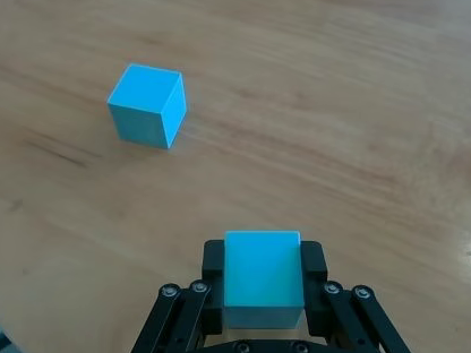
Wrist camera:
**How much jaw opening does the light blue building block @ <147, 108> require? Round it. Tell me briefly.**
4cm, roughly.

**How far from the camera would you say the light blue building block @ <147, 108> is? Round it. Tell me briefly.**
Approximately 22cm.

